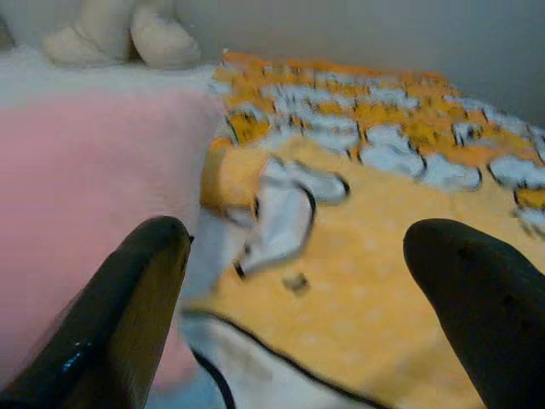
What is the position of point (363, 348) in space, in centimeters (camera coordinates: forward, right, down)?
(23.8, 6.2, 9.9)

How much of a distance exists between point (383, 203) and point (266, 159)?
15.3cm

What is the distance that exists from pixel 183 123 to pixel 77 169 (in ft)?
0.457

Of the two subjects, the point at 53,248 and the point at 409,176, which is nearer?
the point at 53,248

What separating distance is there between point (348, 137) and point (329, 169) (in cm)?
28.2

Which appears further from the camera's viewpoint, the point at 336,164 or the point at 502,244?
the point at 336,164

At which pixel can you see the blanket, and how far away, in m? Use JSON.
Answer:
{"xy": [358, 256], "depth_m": 0.300}

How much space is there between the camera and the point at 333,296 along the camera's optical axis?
28.0 cm

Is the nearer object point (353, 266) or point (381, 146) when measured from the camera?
point (353, 266)

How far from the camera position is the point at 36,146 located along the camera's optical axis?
22.7 centimetres

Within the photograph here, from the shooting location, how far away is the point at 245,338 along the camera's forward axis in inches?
9.84

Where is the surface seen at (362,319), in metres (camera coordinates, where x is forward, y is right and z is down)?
(0.256, 0.067, 0.086)

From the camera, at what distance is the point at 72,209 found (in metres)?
0.191

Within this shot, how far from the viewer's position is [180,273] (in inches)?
3.85

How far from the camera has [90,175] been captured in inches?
8.47

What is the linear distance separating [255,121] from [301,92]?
0.279m

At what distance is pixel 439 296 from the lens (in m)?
0.089

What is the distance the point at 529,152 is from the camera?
0.618 meters
